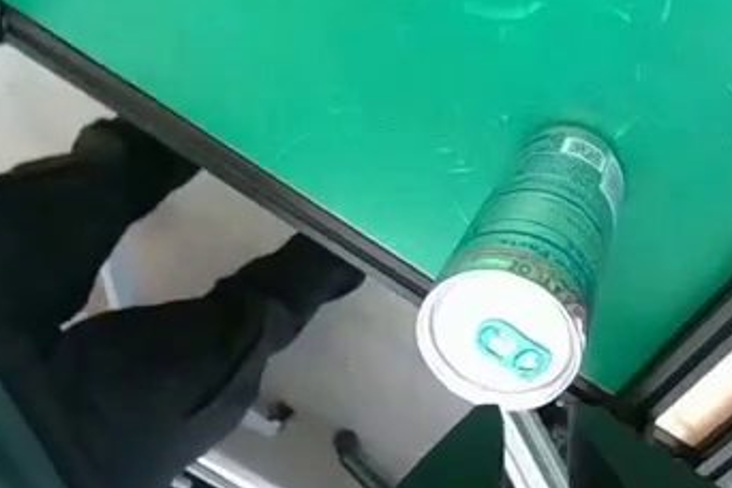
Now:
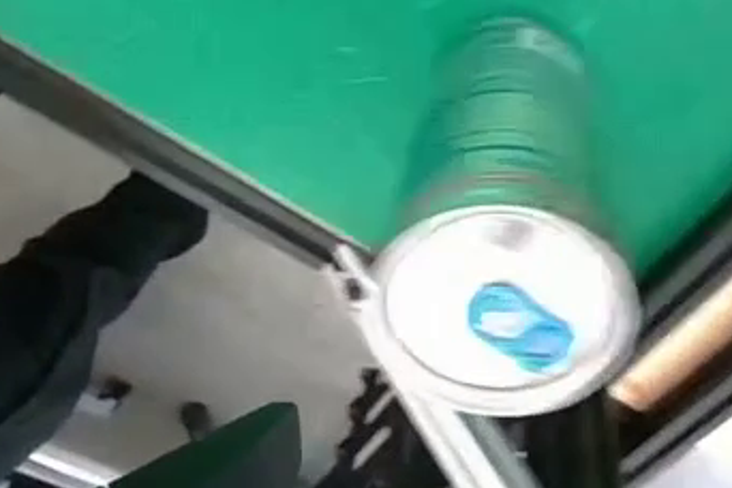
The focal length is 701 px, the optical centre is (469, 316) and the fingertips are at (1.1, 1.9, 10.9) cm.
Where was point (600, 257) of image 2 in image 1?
[560, 308]
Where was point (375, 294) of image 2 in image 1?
[423, 318]
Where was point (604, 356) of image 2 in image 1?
[570, 375]
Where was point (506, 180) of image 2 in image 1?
[502, 254]
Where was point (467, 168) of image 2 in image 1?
[482, 244]
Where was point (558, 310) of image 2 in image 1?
[538, 341]
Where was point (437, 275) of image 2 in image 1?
[459, 310]
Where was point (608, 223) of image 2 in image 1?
[579, 290]
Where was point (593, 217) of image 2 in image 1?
[559, 284]
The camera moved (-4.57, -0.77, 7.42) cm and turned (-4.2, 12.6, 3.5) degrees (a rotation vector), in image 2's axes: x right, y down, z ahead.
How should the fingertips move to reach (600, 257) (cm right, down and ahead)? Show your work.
Match in image 1: (560, 308)
Lens distortion: small
Corrected for the turn = (560, 308) rotated by (4.2, -12.6, -3.5) degrees = (403, 256)
Shift in x = 403 - 600 = -197 px
Pixels from centre = 403 - 469 = -66 px
Depth = (focal length * move right - pixels from centre * move ahead) / shift = (701 * (-4.57) - (-66) * 7.42) / (-197) = (-3203.57 - (-489.72)) / (-197) = -2713.85 / (-197) = 13.8 cm
Right of the camera = (x - centre x) * depth / focal length = (600 - 469) * 13.8 / 701 = 2.6 cm
Down from the camera = (y - centre y) * depth / focal length = (257 - 316) * 13.8 / 701 = -1.2 cm
Offset = (right, down, depth) - fingertips = (2.6, -1.2, 13.8) - (1.1, 1.9, 10.9) = (1.5, -3.1, 2.9) cm
Between the fingers? no
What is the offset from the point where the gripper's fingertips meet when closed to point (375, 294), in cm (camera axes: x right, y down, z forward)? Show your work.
Match in image 1: (423, 318)
Lens distortion: small
Corrected for the turn = (423, 318) rotated by (4.2, -12.6, -3.5) degrees = (262, 273)
Shift in x = 262 - 375 = -113 px
Pixels from centre = 262 - 469 = -207 px
Depth = (focal length * move right - pixels from centre * move ahead) / shift = (701 * (-4.57) - (-207) * 7.42) / (-113) = (-3203.57 - (-1535.94)) / (-113) = -1667.63 / (-113) = 14.8 cm
Right of the camera = (x - centre x) * depth / focal length = (375 - 469) * 14.8 / 701 = -2.0 cm
Down from the camera = (y - centre y) * depth / focal length = (294 - 316) * 14.8 / 701 = -0.5 cm
Offset = (right, down, depth) - fingertips = (-2.0, -0.5, 14.8) - (1.1, 1.9, 10.9) = (-3.1, -2.4, 3.9) cm
Between the fingers? no
